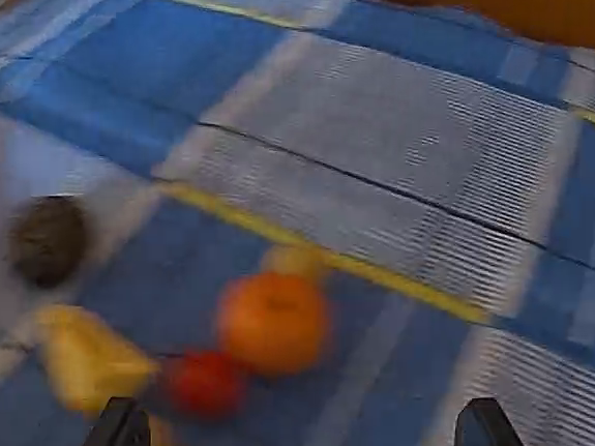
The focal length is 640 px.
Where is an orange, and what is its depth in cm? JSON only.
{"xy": [271, 317], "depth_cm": 22.6}
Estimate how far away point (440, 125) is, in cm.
33.4
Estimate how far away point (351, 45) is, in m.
0.384
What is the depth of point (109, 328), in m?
0.258
